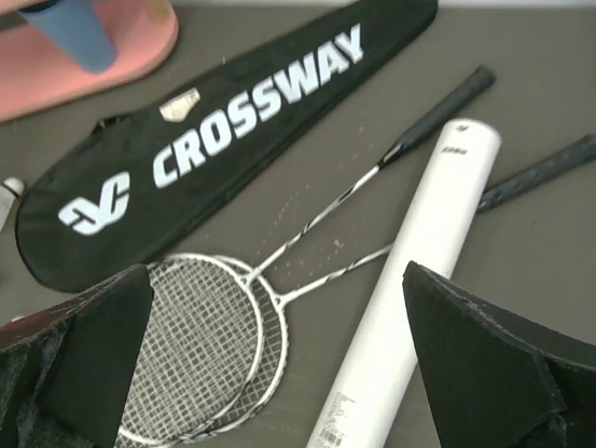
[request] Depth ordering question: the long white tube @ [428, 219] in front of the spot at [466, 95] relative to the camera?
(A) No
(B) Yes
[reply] (B) Yes
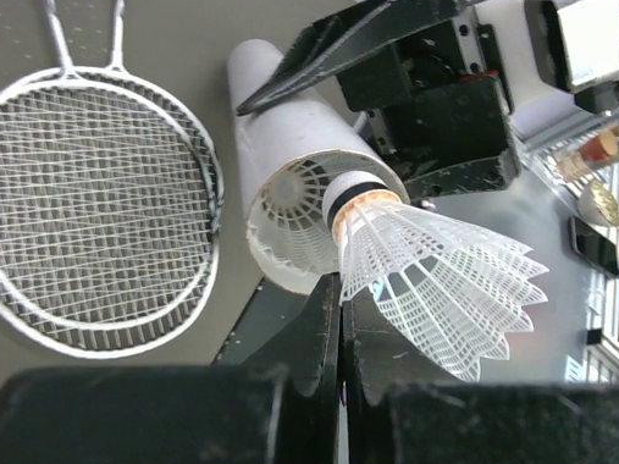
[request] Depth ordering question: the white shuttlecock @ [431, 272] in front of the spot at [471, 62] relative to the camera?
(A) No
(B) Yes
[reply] (B) Yes
